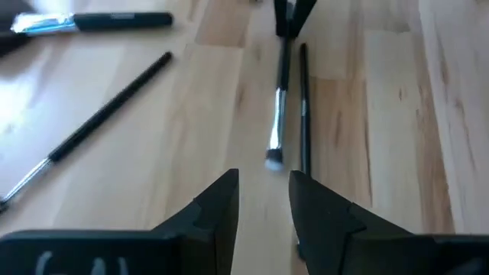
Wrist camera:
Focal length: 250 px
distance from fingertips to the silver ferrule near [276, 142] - 48 millimeters
